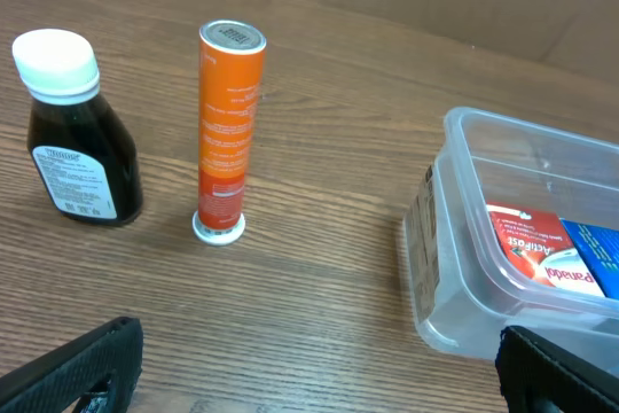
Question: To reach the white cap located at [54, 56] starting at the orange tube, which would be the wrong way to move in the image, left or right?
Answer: Right

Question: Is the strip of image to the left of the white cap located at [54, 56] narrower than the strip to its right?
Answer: Yes

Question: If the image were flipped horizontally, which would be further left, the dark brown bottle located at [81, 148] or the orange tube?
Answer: The orange tube

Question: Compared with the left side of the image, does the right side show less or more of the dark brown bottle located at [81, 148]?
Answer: Less

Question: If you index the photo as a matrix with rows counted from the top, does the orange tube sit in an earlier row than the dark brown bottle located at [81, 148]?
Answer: Yes

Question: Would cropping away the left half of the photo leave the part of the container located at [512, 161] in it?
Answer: Yes

